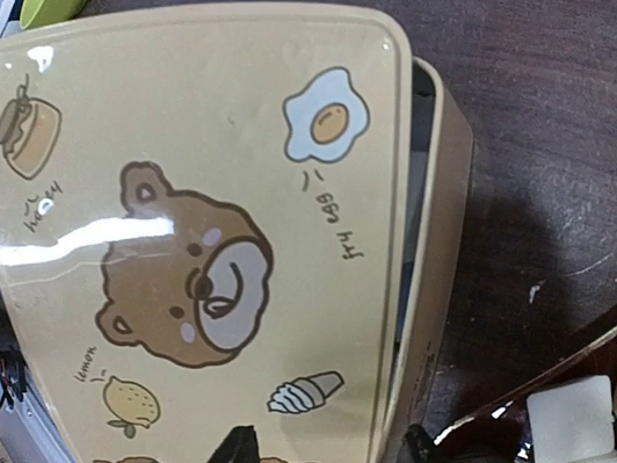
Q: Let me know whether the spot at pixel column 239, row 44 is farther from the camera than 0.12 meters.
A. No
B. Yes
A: A. No
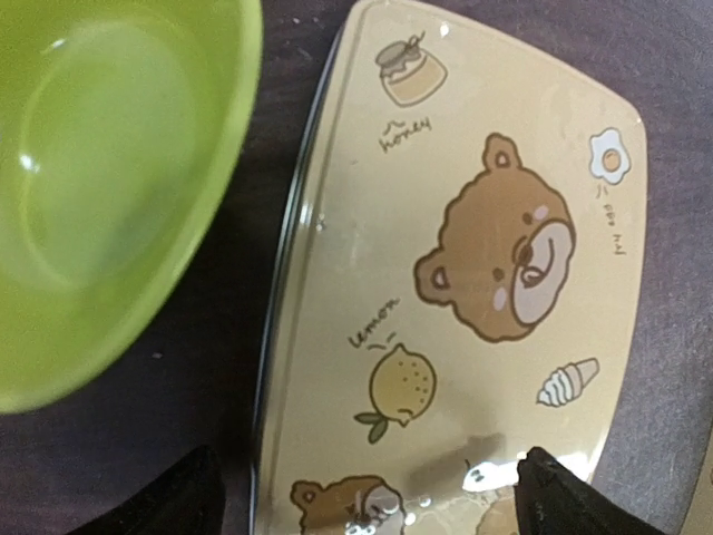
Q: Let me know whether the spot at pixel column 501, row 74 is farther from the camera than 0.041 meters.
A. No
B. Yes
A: B. Yes
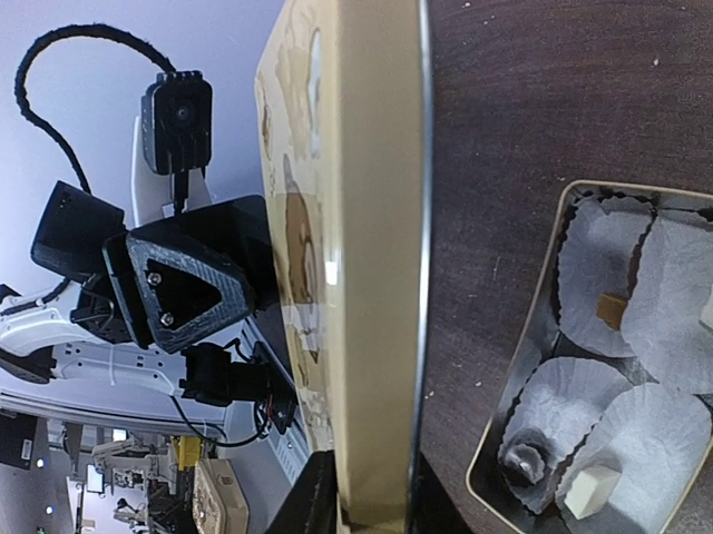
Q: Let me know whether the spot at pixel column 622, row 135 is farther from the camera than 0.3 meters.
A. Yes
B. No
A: B. No
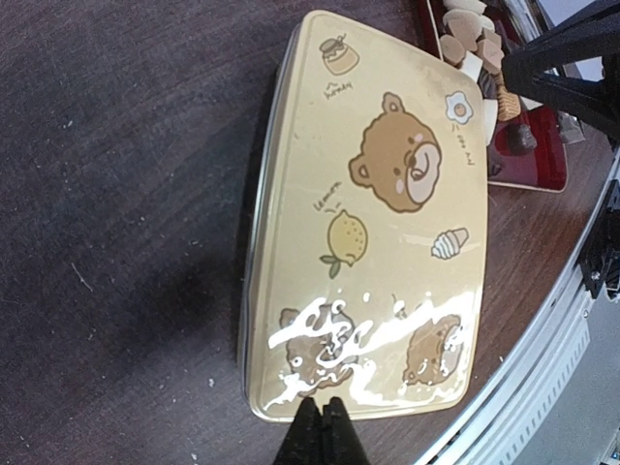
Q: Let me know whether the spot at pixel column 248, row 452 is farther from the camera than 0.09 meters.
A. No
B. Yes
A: B. Yes
